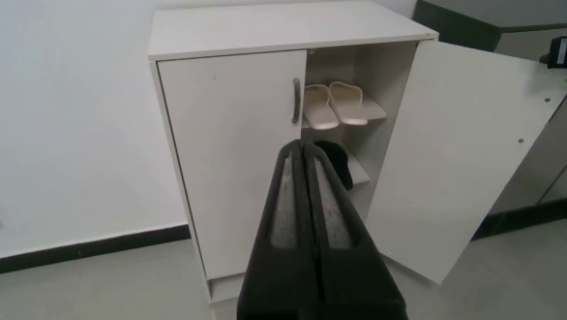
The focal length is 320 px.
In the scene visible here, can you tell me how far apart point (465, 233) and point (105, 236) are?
106.0cm

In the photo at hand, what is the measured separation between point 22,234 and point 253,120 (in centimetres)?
86.9

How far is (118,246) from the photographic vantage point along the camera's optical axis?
3.487ft

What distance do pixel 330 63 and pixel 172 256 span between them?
0.812m

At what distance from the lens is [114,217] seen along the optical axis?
99.7cm

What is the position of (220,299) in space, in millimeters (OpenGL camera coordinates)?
(-197, -432, -971)

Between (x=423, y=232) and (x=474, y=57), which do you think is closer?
(x=474, y=57)

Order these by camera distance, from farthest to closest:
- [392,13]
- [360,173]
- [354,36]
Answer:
1. [360,173]
2. [392,13]
3. [354,36]

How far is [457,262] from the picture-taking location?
3.765ft

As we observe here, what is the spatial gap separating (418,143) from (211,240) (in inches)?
20.86

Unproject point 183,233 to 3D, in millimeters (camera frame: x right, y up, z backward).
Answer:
(-354, -258, -1106)

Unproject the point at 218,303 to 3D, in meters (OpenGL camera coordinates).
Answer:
(-0.205, -0.448, -0.979)

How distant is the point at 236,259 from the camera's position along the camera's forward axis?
33.24 inches

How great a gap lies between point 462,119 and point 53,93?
2.940 feet

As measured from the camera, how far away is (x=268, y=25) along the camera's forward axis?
590mm

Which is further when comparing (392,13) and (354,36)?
(392,13)

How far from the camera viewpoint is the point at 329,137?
1016 mm

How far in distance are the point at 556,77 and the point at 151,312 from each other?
1118 mm

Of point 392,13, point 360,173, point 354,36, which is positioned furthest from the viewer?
point 360,173

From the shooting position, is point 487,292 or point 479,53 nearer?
point 479,53

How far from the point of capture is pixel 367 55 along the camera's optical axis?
840 mm

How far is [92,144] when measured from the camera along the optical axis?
825mm

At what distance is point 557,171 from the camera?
3.661 feet
